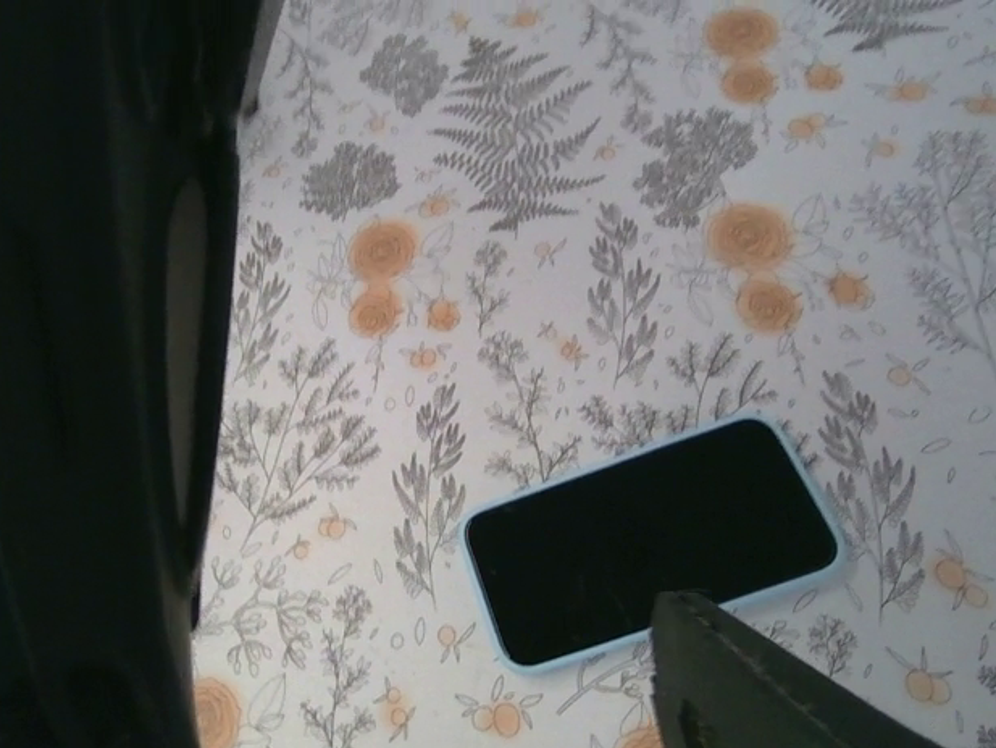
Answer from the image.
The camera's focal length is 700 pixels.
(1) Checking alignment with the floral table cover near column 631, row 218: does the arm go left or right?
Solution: Right, judging by the image.
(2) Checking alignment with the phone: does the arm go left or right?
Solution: Right, judging by the image.
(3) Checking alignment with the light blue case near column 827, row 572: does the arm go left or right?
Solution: Right, judging by the image.
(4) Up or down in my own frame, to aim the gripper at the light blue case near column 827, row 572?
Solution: Move down.
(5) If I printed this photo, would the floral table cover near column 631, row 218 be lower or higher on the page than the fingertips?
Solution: The floral table cover near column 631, row 218 is higher in the photo.
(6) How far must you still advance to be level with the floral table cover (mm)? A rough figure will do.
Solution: Still 311 mm.
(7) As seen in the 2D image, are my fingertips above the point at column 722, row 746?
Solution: Yes.
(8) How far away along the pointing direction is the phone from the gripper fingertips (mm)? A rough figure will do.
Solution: Around 177 mm to go.
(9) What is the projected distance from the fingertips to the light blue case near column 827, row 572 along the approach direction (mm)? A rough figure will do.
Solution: About 156 mm, forward only.
